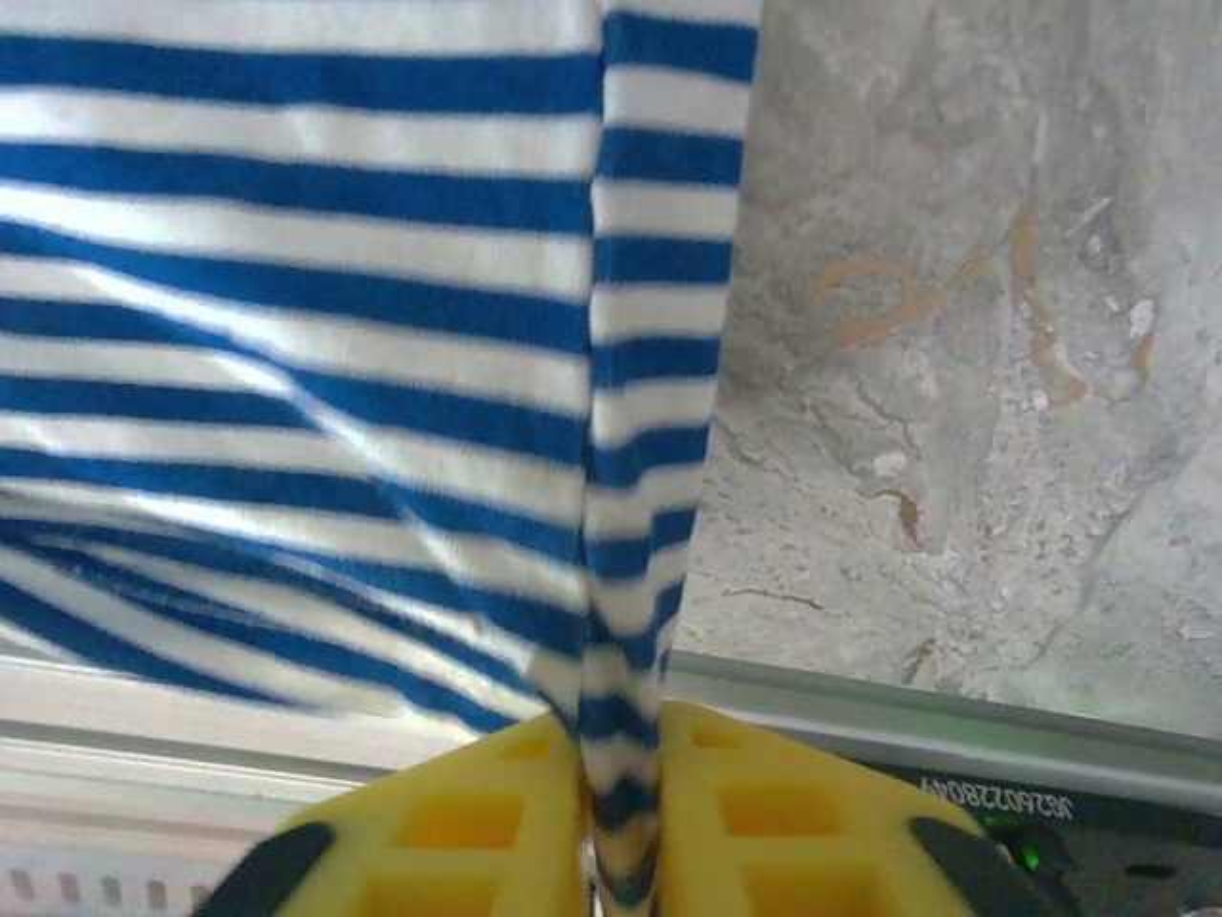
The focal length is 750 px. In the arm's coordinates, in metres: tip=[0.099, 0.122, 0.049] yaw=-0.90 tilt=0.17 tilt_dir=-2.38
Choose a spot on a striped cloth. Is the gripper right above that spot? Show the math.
Striped cloth: at (289, 287)
Where the gripper would land: (614, 526)
Gap right in the image ≈ -0.040 m
Gap up in the image ≈ 0.047 m
Image right, in the arm's axes = (cos(yaw), sin(yaw)) = (cos(-0.90), sin(-0.90)) = (0.622, -0.783)
Image up, in the arm's axes = (-sin(yaw), cos(yaw)) = (0.783, 0.622)
Move = gap right × image right + gap up × image up = -0.040 × (0.622, -0.783) + 0.047 × (0.783, 0.622) = (0.012, 0.061) m
Target = tip + move = (0.099, 0.122) + (0.012, 0.061) = (0.111, 0.183) m
Length of the move = √(0.012² + 0.061²) = 0.062 m
Lined up (within 0.02 m)? 0.062 ≥ 0.02, so no
